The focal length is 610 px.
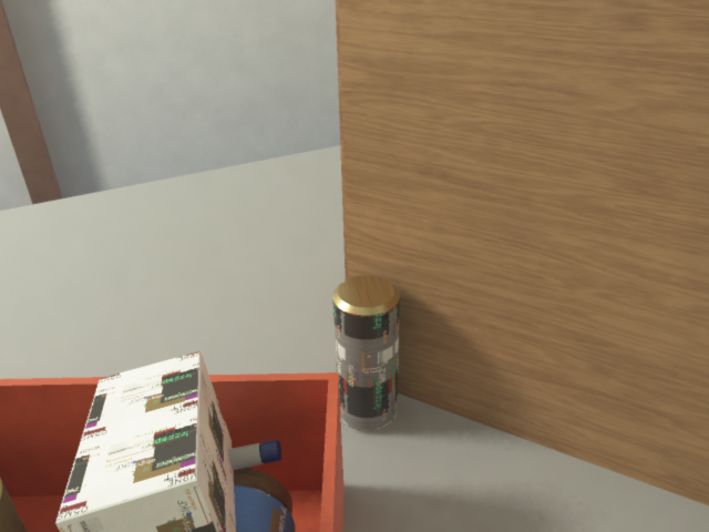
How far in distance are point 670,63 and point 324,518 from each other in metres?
0.31

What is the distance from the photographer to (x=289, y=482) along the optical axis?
47.8 centimetres

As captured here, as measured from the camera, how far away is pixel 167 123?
246.4cm

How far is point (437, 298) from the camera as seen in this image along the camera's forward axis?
49.6 cm

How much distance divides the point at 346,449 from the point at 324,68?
2.30 m

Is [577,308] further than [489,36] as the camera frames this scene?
Yes

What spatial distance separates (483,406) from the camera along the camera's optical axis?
52.9 centimetres

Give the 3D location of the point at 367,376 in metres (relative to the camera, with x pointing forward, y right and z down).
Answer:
(0.497, 0.011, 0.090)

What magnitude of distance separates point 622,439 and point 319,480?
23.8 cm

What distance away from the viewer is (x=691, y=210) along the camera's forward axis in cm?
36.6

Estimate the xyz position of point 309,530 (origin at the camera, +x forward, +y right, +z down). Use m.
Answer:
(0.454, -0.033, 0.195)

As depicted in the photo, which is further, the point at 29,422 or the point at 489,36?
the point at 29,422

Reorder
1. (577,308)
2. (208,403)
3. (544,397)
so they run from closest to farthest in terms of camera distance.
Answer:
1. (208,403)
2. (577,308)
3. (544,397)

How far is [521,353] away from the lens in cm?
48.1

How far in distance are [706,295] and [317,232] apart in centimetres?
53.4

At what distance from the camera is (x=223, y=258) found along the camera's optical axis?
30.91 inches

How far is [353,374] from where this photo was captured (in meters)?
0.50
